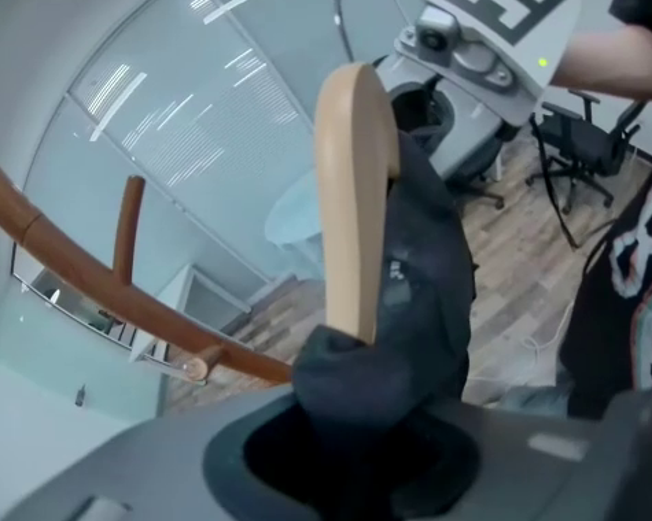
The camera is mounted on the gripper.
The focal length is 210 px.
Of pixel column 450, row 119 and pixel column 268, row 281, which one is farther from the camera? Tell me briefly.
Pixel column 268, row 281.
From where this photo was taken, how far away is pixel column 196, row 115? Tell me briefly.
Somewhere near 1.14 m.
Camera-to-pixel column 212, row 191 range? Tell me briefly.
Close to 1.44 m.
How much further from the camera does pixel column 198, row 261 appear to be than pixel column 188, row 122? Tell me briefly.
by 0.52 m
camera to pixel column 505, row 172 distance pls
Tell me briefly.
About 1.42 m.
